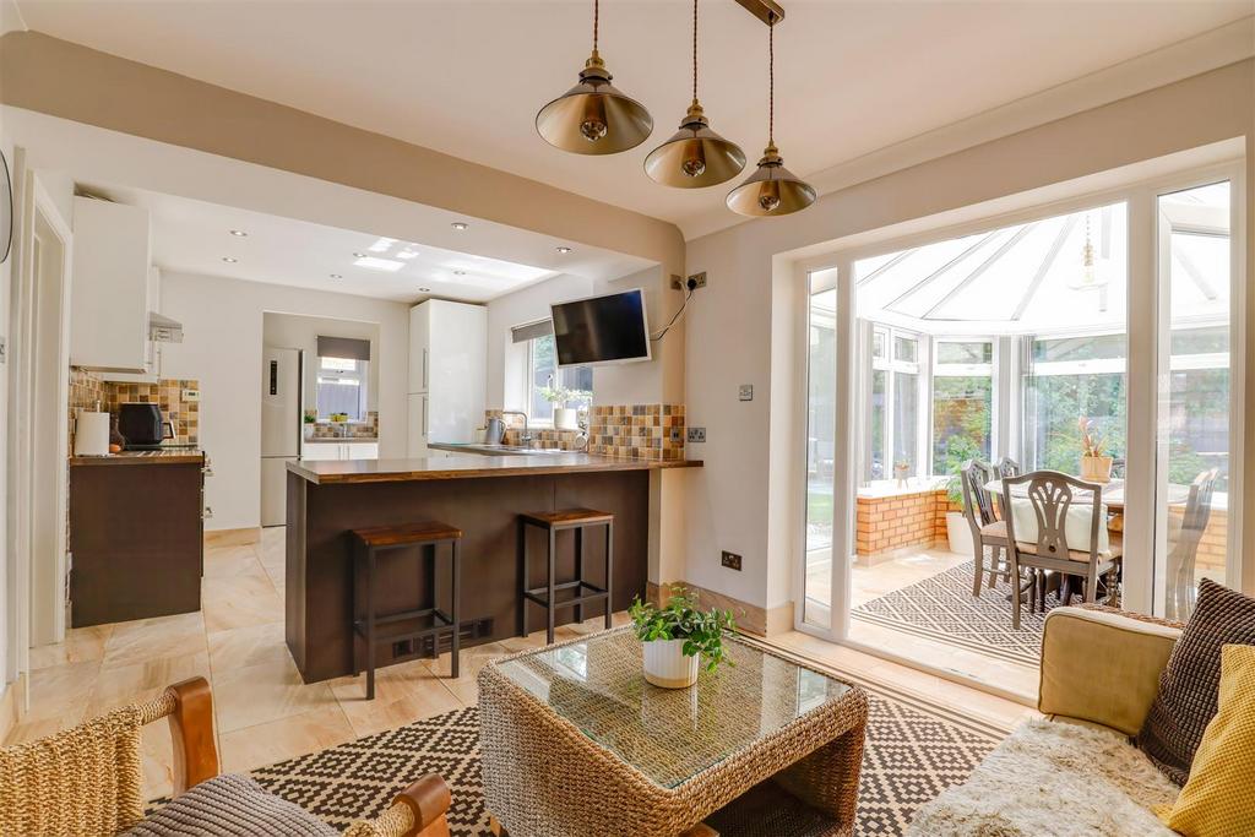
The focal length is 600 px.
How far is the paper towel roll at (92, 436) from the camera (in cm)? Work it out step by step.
Endpoints: (92, 411), (92, 456)
Physical size ≈ 26.1 cm
Size in the image = 456 − 411 = 45 px
Distance = focal length × physical size ÷ size in the image = 600 × 26.1 ÷ 45 = 348.0 cm
